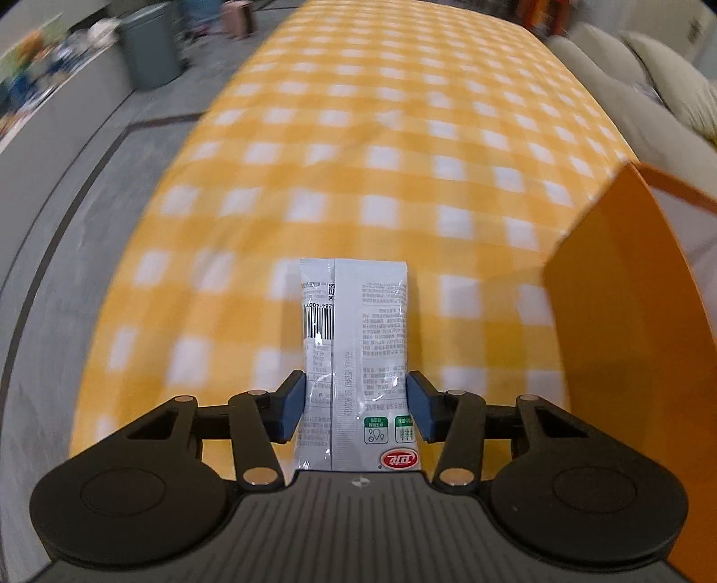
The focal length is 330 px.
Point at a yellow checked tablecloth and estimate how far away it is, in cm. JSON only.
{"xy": [381, 148], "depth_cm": 26.6}
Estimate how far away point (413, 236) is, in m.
0.225
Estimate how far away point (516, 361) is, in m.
0.188
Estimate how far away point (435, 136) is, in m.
0.282
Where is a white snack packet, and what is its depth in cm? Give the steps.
Position in the image: (356, 350)
Edge pixels: (304, 365), (407, 365)
Size in pixels = 407 - 304 = 103 px
True size ≈ 4.6 cm
Depth = focal length · true size / size in pixels = 330 · 4.6 / 103 = 14.7 cm
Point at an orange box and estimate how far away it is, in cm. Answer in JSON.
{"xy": [628, 323], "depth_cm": 12.7}
